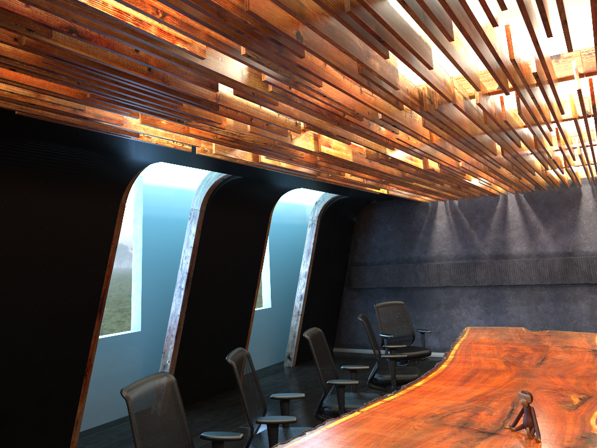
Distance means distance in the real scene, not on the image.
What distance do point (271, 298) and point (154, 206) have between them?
3478mm

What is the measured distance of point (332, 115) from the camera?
3.71 meters

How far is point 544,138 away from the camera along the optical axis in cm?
527

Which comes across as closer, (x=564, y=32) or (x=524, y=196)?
(x=564, y=32)

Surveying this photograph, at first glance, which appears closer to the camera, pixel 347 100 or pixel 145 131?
pixel 347 100

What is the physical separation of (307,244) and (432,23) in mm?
7787

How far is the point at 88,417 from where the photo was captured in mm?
6845

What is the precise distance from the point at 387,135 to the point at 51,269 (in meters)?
3.60

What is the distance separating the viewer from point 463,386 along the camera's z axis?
4552mm

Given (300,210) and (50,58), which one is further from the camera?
(300,210)

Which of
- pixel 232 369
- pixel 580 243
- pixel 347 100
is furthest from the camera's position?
pixel 580 243

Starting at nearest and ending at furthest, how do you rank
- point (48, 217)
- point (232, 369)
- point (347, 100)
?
point (347, 100) < point (48, 217) < point (232, 369)

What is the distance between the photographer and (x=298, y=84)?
3.01 m

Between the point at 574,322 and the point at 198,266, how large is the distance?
21.2 ft

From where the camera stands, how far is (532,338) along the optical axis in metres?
6.77

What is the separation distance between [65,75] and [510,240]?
8805 mm

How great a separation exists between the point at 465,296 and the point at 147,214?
6070 millimetres

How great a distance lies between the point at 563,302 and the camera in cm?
923

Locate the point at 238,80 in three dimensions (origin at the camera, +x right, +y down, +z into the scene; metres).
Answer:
(-0.34, -0.81, 2.84)

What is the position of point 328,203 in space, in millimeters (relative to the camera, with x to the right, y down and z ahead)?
(567, -396, 9898)

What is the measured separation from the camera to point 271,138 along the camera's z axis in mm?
4263

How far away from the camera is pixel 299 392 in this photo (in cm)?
813

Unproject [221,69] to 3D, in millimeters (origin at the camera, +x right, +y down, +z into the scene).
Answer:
(-418, -835, 2713)
